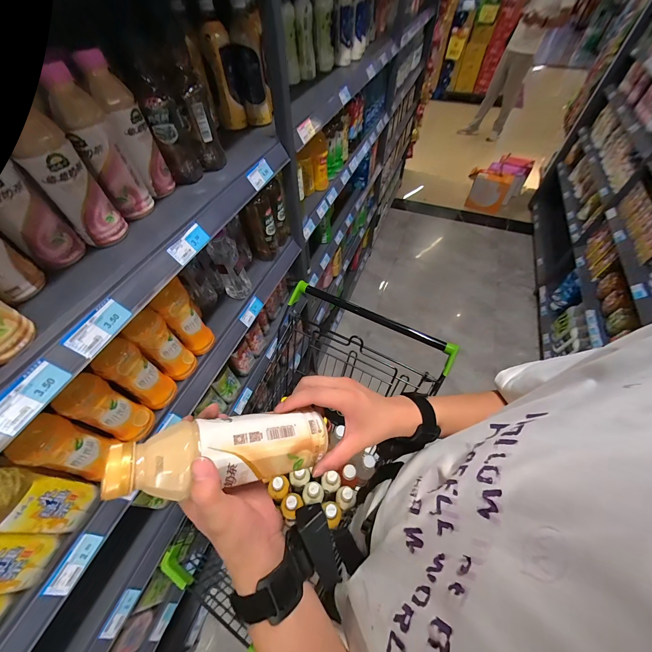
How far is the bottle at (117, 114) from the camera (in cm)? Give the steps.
Edge pixels: (87, 49), (167, 196)
True size ≈ 27.2 cm
Apparent size = sqrt((167 - 87)^2 + (196 - 49)^2) = 167 px
Focal length ≈ 280 px
Depth = focal length * true size / apparent size = 280 * 27.2 / 167 = 45.6 cm
